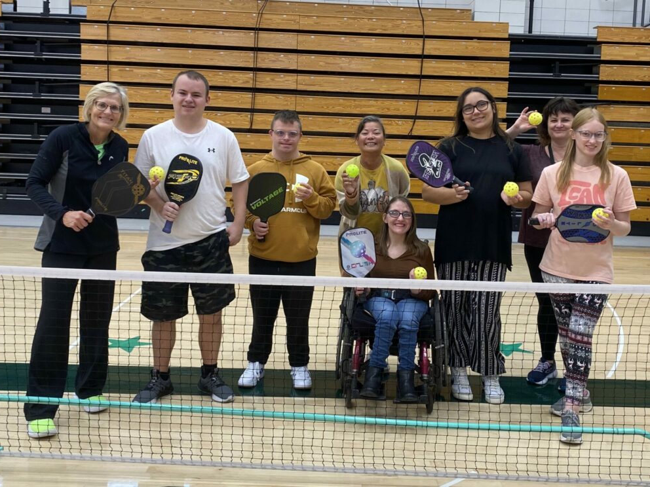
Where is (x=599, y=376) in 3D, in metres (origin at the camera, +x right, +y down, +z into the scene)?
(1.89, 0.92, 4.54)

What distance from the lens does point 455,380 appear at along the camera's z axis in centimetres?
401

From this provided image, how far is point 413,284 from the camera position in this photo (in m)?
3.07

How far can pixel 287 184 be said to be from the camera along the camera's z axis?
3.96m

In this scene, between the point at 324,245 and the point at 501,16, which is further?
the point at 501,16

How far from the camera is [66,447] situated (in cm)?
321

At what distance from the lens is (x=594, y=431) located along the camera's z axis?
3.24 metres

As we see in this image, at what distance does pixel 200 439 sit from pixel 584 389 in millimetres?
2123

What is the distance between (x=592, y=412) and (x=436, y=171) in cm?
169

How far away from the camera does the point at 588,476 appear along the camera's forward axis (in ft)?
10.1

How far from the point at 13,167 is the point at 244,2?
5.03 m

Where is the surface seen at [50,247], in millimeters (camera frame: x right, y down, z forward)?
(-1399, 22, 3357)

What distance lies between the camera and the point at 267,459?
314 centimetres

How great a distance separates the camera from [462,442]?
11.3 feet

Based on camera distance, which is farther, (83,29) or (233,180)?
(83,29)

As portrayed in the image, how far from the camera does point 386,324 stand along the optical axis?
3.70 meters

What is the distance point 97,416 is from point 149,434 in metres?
0.39

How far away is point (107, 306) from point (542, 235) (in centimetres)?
266

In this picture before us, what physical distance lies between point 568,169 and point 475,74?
840 centimetres

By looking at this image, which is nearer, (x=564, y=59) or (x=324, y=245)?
(x=324, y=245)

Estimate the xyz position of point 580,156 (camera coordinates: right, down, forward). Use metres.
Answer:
(1.40, -0.48, 3.60)

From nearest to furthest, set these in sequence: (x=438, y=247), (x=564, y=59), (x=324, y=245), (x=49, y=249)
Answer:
(x=49, y=249) < (x=438, y=247) < (x=324, y=245) < (x=564, y=59)

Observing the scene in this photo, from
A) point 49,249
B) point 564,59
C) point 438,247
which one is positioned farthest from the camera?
point 564,59
